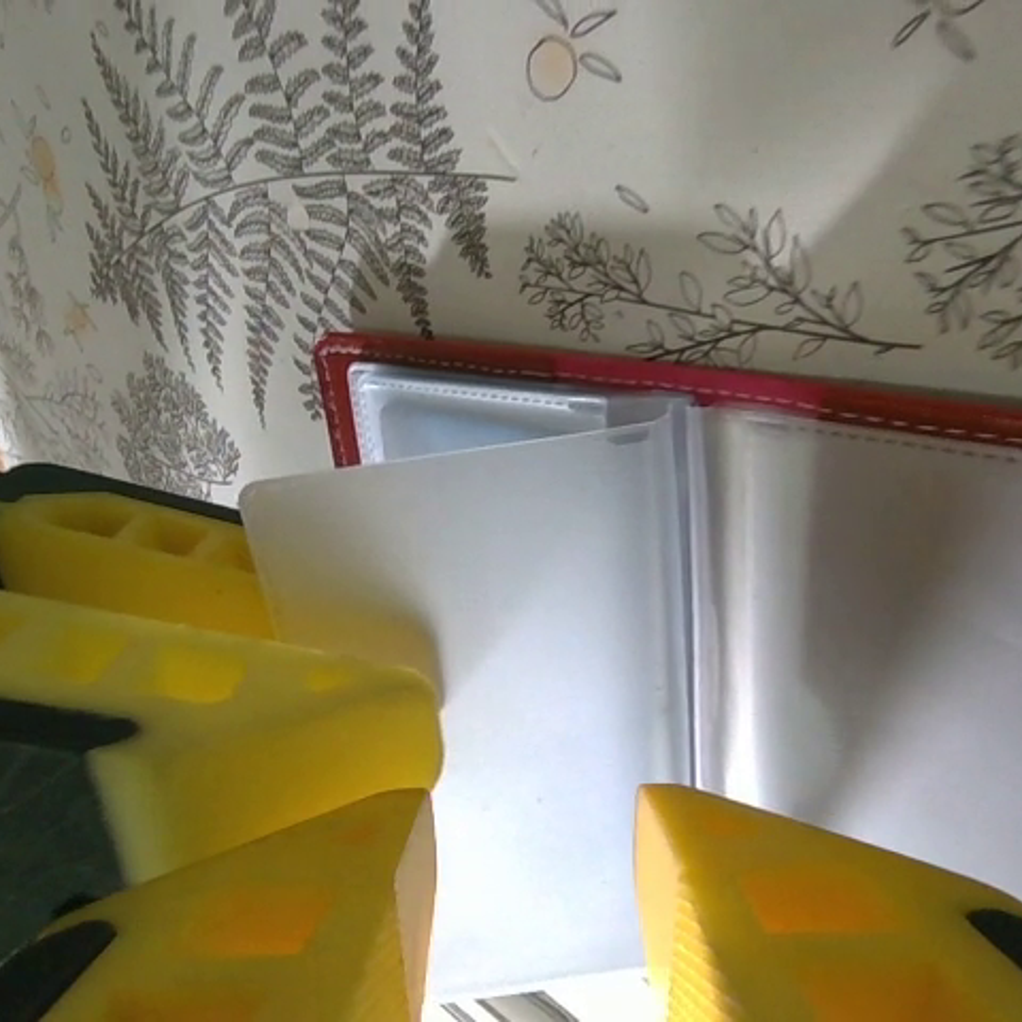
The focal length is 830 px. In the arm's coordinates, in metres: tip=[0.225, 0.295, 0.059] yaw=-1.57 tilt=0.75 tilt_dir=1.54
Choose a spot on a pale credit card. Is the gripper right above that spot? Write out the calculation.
Pale credit card: pixel (480, 641)
Where the gripper would land: (721, 669)
Gap right in the image ≈ -0.024 m
Gap up in the image ≈ 0.007 m
Image right, in the arm's axes = (cos(yaw), sin(yaw)) = (cos(-1.57), sin(-1.57)) = (0.001, -1.000)
Image up, in the arm's axes = (-sin(yaw), cos(yaw)) = (1.000, 0.001)
Move = gap right * image right + gap up * image up = -0.024 * (0.001, -1.000) + 0.007 * (1.000, 0.001) = (0.007, 0.024) m
Goal = tip + move = (0.225, 0.295) + (0.007, 0.024) = (0.232, 0.319) m
Distance to move = sqrt(0.007^2 + 0.024^2) = 0.025 m
Lined up (within 0.02 m)? 0.025 >= 0.02, so no
